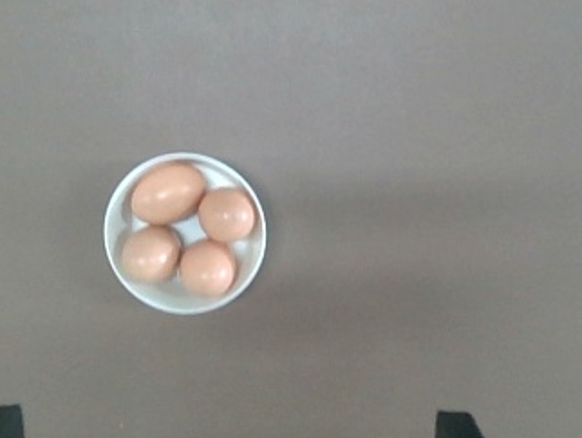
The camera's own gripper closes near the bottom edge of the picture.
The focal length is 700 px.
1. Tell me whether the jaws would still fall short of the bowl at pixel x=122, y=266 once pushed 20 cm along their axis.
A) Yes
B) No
A) Yes
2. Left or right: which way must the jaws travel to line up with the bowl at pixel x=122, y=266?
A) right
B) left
B) left
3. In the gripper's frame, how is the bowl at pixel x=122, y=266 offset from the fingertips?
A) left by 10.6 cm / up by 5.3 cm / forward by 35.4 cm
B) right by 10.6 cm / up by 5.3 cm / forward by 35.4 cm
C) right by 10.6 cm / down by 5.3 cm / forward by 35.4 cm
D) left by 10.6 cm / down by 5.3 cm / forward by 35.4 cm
D) left by 10.6 cm / down by 5.3 cm / forward by 35.4 cm
